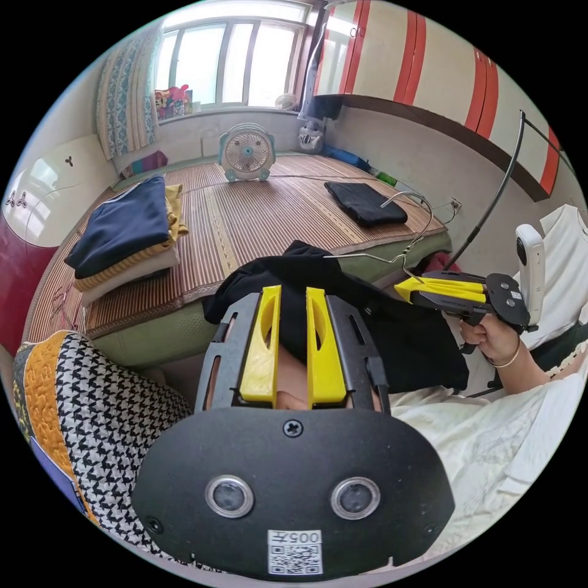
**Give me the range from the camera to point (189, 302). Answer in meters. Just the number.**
0.371

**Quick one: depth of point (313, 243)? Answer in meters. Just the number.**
0.541

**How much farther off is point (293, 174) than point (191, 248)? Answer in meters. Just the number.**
0.503

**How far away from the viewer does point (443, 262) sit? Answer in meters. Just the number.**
1.064

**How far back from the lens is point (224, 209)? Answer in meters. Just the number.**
0.601

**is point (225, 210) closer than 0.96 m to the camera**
Yes

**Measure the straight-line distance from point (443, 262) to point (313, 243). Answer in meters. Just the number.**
1.246

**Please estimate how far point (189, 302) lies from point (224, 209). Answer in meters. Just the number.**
0.429

